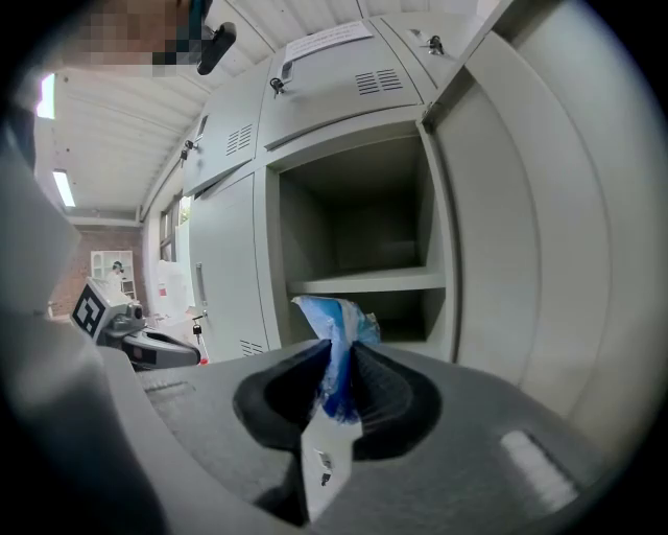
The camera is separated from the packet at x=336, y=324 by 11.4 centimetres.
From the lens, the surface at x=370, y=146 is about 23.5 centimetres away.
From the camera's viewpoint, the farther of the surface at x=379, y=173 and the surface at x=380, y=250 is the surface at x=380, y=250.
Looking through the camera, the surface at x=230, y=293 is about 28.3 centimetres away.
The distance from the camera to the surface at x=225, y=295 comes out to 28.9 centimetres.
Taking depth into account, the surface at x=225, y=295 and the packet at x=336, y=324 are 29.0 centimetres apart.
